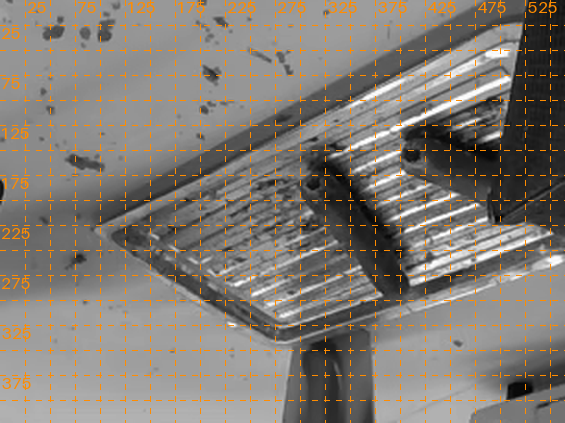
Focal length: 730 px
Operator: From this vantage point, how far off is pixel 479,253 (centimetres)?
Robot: 33.1 cm
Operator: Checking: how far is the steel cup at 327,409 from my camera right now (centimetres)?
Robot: 40.1 cm
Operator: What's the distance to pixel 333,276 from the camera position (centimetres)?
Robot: 36.2 cm
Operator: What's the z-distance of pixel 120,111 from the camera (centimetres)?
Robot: 27.3 cm
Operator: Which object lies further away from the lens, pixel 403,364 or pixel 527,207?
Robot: pixel 403,364
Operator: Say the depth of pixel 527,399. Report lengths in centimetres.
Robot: 41.9 cm
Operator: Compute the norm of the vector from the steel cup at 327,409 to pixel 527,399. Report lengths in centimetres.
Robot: 11.9 cm
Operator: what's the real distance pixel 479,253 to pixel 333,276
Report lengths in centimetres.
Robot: 7.3 cm
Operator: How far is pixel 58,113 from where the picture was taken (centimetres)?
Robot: 27.7 cm
